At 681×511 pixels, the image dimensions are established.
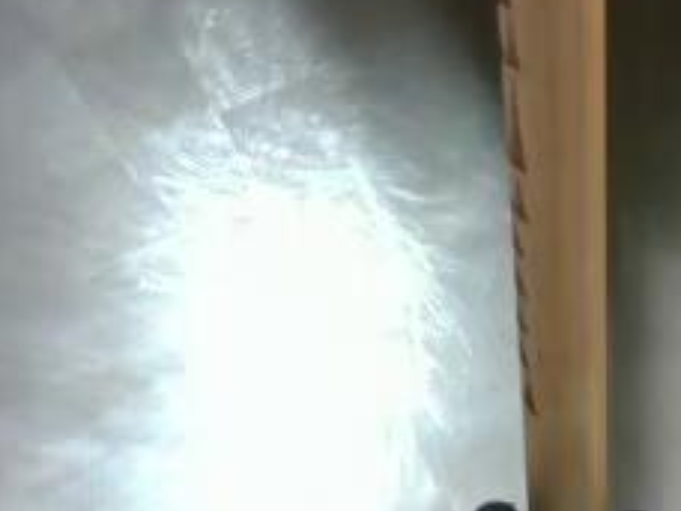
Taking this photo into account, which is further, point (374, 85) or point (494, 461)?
point (494, 461)

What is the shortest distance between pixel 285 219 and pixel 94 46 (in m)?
0.027

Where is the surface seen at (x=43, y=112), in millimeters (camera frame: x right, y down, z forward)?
(-31, -16, 115)

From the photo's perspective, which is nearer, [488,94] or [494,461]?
[488,94]

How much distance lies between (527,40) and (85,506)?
88 millimetres

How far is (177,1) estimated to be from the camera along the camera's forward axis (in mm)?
106

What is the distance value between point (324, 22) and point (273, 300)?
36 millimetres

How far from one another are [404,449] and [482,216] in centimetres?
3.7

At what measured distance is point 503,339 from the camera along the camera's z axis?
0.123m

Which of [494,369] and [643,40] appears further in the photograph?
[494,369]

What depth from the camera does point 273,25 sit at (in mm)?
106

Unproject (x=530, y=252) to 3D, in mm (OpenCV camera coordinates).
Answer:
(23, 0, 115)

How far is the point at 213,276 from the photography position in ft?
0.404

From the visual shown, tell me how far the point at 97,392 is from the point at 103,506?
2.0 centimetres

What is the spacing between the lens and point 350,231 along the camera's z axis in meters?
0.118

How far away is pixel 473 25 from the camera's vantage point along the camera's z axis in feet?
0.337

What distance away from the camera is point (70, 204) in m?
0.120

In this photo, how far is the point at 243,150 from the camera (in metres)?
0.114

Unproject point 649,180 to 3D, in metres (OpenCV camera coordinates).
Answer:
(0.036, -0.009, 0.109)

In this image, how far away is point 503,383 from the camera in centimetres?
12.6
